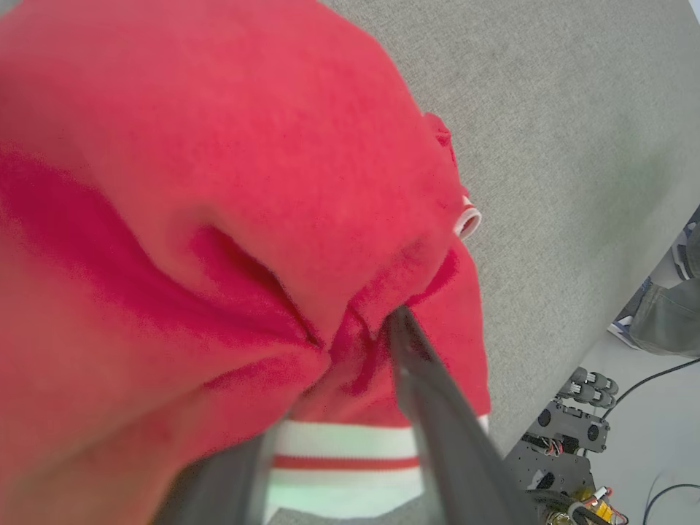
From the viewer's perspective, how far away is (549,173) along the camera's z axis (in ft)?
0.814

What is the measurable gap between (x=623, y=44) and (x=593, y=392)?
42.1 centimetres

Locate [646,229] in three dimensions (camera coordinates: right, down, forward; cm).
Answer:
(24.8, -2.8, 29.2)

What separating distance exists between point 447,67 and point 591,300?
194 mm

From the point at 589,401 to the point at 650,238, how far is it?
0.298m

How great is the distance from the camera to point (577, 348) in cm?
25.8

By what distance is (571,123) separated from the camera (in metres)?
0.263

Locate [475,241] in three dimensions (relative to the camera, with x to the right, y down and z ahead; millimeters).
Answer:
(75, -13, 217)

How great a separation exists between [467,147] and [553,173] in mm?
75

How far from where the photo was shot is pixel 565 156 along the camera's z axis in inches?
10.10

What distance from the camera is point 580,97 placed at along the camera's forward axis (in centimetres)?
27.2

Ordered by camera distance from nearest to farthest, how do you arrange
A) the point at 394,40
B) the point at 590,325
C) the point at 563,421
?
the point at 394,40, the point at 590,325, the point at 563,421

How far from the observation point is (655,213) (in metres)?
0.298

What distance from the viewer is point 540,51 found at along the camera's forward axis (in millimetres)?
257

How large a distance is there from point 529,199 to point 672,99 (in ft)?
0.765

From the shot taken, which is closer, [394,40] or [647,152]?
[394,40]

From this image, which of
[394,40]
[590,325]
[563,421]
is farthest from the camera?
[563,421]

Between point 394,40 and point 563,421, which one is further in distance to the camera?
point 563,421

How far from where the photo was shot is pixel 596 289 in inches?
10.33

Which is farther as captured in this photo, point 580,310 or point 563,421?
point 563,421

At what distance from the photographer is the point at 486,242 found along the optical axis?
22.1 cm

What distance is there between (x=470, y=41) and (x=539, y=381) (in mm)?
230

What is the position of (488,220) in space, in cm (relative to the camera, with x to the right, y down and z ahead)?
(8.6, -2.6, 22.3)
